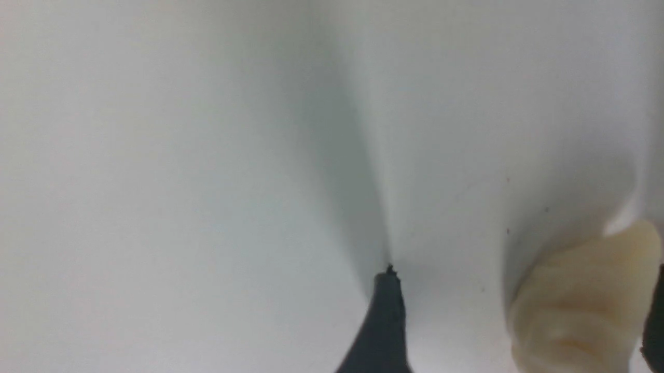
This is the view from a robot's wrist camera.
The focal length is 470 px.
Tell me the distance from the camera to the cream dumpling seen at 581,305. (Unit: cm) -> I'd say 11.5 cm.
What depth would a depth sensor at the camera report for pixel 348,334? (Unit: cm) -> About 12.5 cm.
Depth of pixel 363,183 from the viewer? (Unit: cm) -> 11.4 cm or so.
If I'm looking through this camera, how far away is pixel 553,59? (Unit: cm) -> Approximately 10.8 cm.
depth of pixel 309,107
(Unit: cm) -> It's about 10.9 cm away.
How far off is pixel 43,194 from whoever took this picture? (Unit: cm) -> 11.3 cm, roughly.
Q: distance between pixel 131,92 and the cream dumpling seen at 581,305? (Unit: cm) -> 11.8 cm or so.
